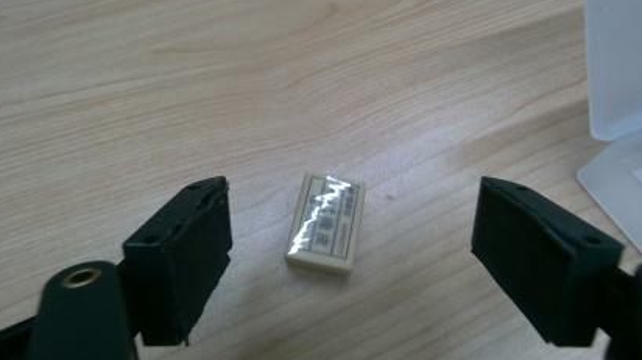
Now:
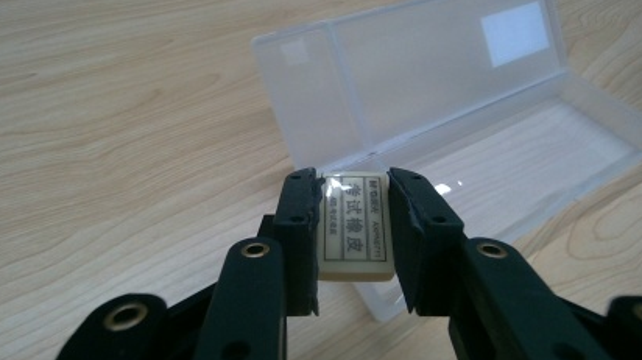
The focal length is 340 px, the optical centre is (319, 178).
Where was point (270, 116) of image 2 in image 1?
[487, 48]
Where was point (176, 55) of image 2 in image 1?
out of view
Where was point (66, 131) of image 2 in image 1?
[237, 52]
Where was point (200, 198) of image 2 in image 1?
[430, 152]
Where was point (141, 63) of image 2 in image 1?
out of view
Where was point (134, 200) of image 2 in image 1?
[348, 147]
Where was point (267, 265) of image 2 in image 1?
on the gripper
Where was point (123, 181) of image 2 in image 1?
[327, 122]
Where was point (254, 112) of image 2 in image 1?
[466, 42]
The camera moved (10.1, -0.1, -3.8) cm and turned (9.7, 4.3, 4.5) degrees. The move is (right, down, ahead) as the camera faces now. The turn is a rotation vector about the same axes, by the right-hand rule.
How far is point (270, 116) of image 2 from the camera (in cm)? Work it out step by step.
Match in image 1: (487, 48)
Lens distortion: small
Corrected for the turn = (487, 48) rotated by (-9.7, -4.3, -4.5) degrees = (441, 103)
Parallax in x = 441 - 270 = 171 px
Pixels from centre = 441 - 319 = 122 px
Depth = (focal length * move right - pixels from centre * move ahead) / parallax = (340 * 10.1 - 122 * (-3.8)) / 171 = (3434 - (-463.6)) / 171 = 3897.6 / 171 = 22.8 cm
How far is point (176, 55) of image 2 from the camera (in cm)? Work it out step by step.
Match in image 1: out of view, so can't triangulate
Depth by eye: about 26.2 cm
